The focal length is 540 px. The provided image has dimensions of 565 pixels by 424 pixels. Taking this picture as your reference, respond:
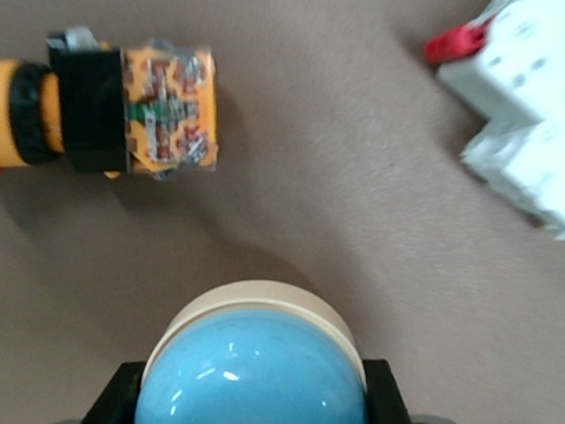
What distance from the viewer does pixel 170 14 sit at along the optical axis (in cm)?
16.0

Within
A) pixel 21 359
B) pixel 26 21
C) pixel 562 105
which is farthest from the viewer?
pixel 21 359

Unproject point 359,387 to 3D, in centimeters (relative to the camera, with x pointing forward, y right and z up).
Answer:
(13.2, 1.9, -4.3)

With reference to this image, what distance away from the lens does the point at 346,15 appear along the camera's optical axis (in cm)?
16.1

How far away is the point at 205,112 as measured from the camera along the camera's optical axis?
0.140m

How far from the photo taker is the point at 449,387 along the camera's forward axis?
0.184 metres

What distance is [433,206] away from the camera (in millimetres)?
172

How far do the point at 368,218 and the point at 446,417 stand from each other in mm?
75

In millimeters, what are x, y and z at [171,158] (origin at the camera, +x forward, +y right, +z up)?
(141, -29, 14)

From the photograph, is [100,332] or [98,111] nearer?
[98,111]

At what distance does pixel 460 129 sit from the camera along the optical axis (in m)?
0.168

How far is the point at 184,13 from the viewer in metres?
0.160

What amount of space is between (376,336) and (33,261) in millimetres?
115

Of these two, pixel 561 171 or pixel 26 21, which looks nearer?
pixel 561 171

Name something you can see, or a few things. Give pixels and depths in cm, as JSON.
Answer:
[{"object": "red-and-orange push button", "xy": [65, 115], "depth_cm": 13.6}, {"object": "glossy blue dome", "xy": [245, 387], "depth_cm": 11.9}]

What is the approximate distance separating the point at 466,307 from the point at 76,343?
13.0cm

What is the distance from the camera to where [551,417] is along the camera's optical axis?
18.7 centimetres
